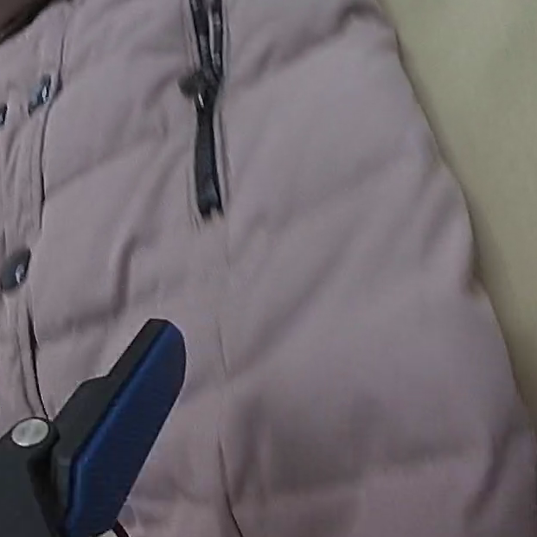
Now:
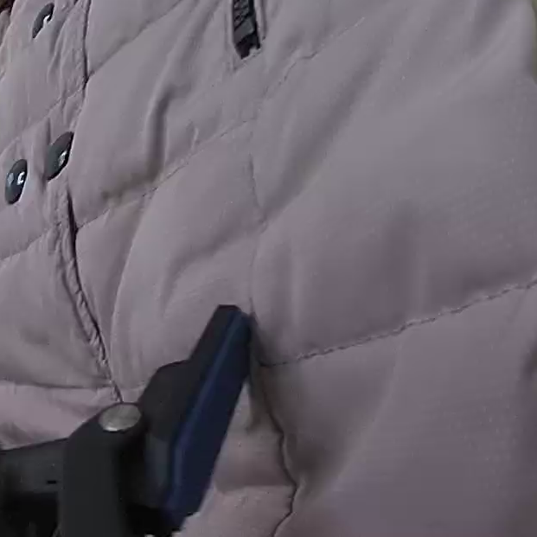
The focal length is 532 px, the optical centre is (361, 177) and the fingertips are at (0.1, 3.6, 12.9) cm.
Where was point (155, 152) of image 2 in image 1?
[120, 294]
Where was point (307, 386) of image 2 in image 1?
[276, 519]
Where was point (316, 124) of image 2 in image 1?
[281, 303]
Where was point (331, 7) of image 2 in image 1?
[293, 193]
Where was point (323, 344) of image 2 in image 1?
[291, 486]
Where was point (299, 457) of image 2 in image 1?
out of view
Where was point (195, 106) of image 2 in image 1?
[160, 259]
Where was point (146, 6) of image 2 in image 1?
[107, 140]
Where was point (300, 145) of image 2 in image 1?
[265, 322]
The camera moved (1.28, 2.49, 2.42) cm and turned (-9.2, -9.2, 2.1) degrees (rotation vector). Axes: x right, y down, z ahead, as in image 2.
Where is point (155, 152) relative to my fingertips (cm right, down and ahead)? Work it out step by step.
Same point in image 1: (120, 294)
Lens distortion: too large to triangulate
Depth ≈ 17.6 cm
Right of the camera ≈ -7.2 cm
Down from the camera ≈ -0.9 cm
Offset = (right, down, depth) - fingertips = (-7.2, -0.9, 17.6) - (0.1, 3.6, 12.9) = (-7.3, -4.5, 4.7) cm
Between the fingers? no
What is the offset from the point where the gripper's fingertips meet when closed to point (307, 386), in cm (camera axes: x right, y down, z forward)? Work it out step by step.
Same point in image 1: (276, 519)
Lens distortion: too large to triangulate
Depth ≈ 11.2 cm
Right of the camera ≈ -1.2 cm
Down from the camera ≈ 4.7 cm
Offset = (right, down, depth) - fingertips = (-1.2, 4.7, 11.2) - (0.1, 3.6, 12.9) = (-1.3, 1.1, -1.7) cm
Between the fingers? yes
